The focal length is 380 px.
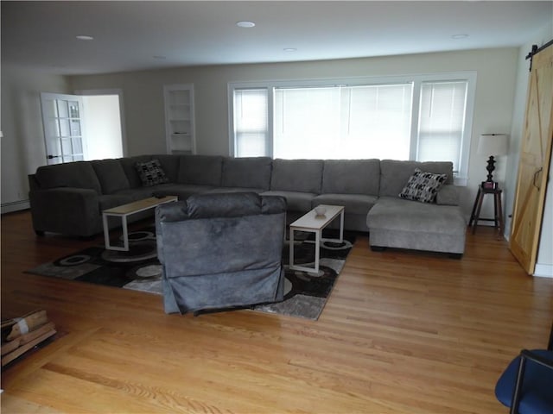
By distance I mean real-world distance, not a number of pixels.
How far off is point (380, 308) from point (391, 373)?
0.80 metres

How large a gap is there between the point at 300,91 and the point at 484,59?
253cm

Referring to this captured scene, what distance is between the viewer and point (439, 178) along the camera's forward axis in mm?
4605

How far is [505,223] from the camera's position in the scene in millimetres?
4879

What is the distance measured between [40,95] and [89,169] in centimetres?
237

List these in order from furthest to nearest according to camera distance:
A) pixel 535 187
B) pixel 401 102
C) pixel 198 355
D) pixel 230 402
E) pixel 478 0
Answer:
pixel 401 102 > pixel 535 187 > pixel 478 0 > pixel 198 355 > pixel 230 402

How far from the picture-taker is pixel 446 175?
15.5 feet

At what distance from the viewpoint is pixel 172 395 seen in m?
1.96

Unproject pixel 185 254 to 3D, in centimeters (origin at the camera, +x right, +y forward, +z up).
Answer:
(-63, 260, -33)

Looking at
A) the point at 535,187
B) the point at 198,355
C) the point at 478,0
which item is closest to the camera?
the point at 198,355

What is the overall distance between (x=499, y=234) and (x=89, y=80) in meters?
7.29

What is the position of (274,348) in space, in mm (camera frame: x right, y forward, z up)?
(-14, 2367, -886)

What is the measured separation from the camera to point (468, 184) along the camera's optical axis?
5.26 meters

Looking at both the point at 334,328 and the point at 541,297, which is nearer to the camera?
the point at 334,328

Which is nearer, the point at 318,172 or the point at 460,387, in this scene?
the point at 460,387

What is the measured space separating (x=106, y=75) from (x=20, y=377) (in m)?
6.13

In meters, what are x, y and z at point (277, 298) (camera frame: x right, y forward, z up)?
(0.01, 2.91, -0.71)

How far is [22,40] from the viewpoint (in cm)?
421

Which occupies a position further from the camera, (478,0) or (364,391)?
(478,0)

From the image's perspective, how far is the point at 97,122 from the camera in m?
8.71

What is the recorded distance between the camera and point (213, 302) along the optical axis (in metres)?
2.74

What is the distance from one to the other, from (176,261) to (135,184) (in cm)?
361

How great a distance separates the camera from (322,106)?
5770mm
